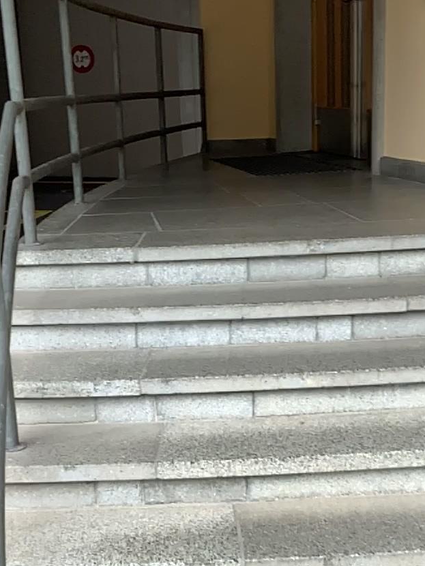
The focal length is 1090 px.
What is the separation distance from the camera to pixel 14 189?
3.53 metres

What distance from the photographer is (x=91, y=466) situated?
9.62 feet

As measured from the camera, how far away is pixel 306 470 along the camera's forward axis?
2903mm

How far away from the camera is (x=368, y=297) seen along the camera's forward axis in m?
3.56

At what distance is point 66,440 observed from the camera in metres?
3.02

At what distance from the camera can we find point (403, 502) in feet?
9.17

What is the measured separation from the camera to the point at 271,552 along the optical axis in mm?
2647

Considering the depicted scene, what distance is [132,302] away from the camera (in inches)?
139

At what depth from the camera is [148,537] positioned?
270 cm
